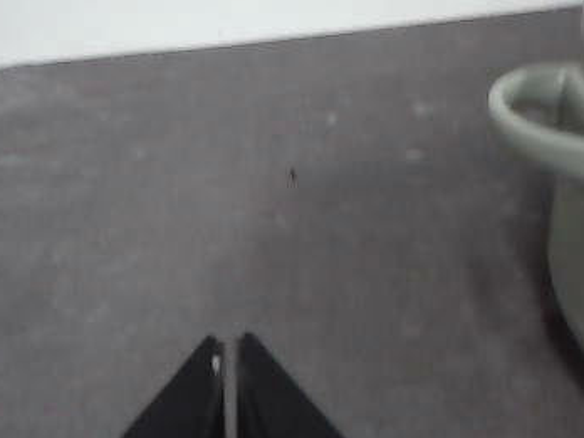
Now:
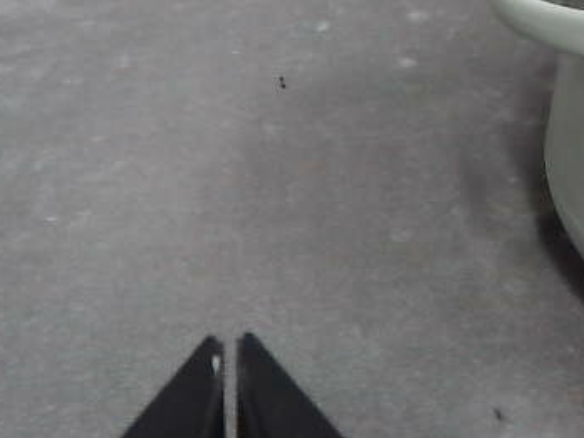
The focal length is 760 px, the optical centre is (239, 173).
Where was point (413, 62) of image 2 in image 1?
[419, 156]
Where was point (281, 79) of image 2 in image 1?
[292, 172]
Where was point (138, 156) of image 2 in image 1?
[154, 249]
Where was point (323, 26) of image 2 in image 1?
[332, 119]
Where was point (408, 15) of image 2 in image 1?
[414, 109]
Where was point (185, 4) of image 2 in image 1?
[199, 96]
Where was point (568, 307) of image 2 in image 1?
[576, 408]
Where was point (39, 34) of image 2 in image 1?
[58, 125]
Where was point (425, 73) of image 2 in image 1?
[431, 166]
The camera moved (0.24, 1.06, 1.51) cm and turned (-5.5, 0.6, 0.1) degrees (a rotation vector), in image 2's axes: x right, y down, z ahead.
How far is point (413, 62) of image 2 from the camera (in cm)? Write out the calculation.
In image 1: (419, 156)
Lens distortion: small
Without the rotation = (419, 156) rotated by (5.5, -0.6, -0.1) degrees = (412, 82)
Parallax in y = 82 − 62 = 20 px
Pixels from centre = 82 − 173 = -91 px
Depth = (focal length × move down − pixels from centre × move ahead) / parallax = (760 × 1.06 − (-91) × 1.51) / 20 = (805.6 − (-137.41)) / 20 = 943.01 / 20 = 47.2 cm
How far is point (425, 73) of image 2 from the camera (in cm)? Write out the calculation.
In image 1: (431, 166)
Lens distortion: small
Without the rotation = (431, 166) rotated by (5.5, -0.6, -0.1) degrees = (424, 93)
Parallax in y = 93 − 73 = 20 px
Pixels from centre = 93 − 173 = -80 px
Depth = (focal length × move down − pixels from centre × move ahead) / parallax = (760 × 1.06 − (-80) × 1.51) / 20 = (805.6 − (-120.8)) / 20 = 926.4 / 20 = 46.3 cm
